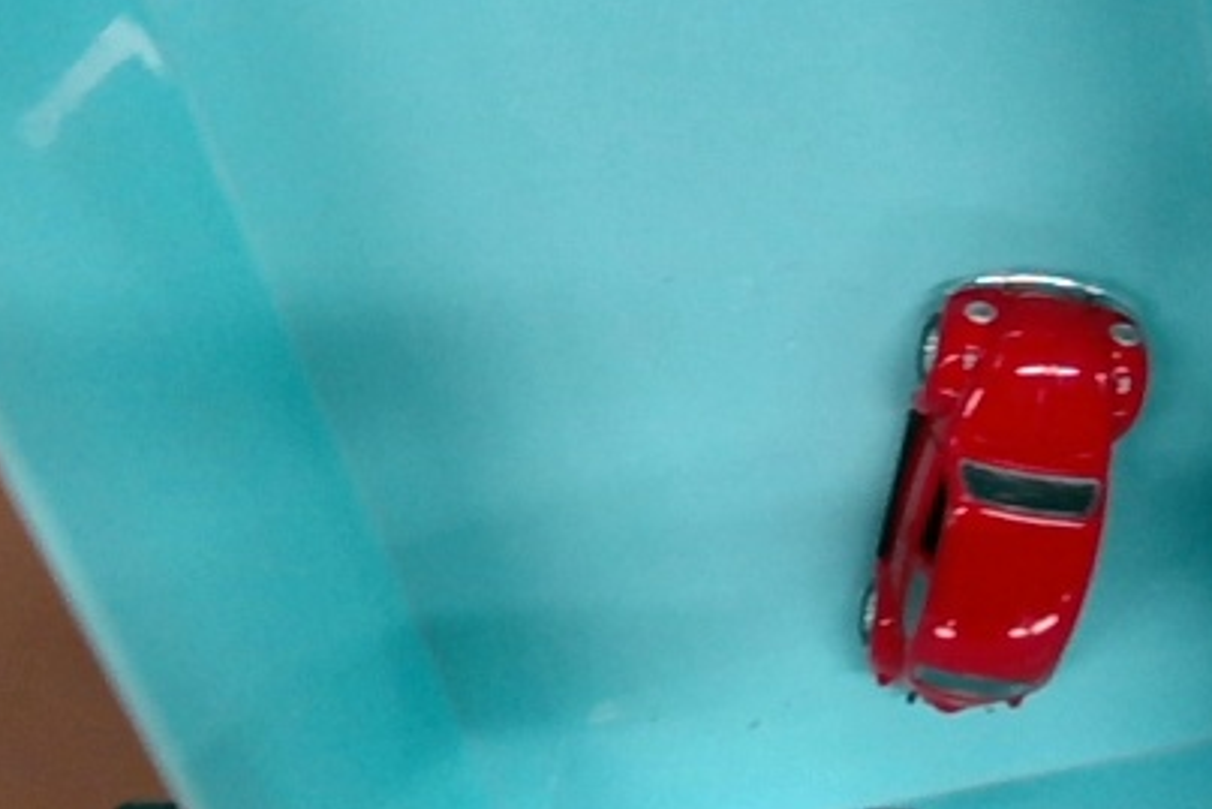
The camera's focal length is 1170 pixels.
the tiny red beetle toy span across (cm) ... 4.6
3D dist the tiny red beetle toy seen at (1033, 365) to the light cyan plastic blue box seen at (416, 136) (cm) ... 14.7
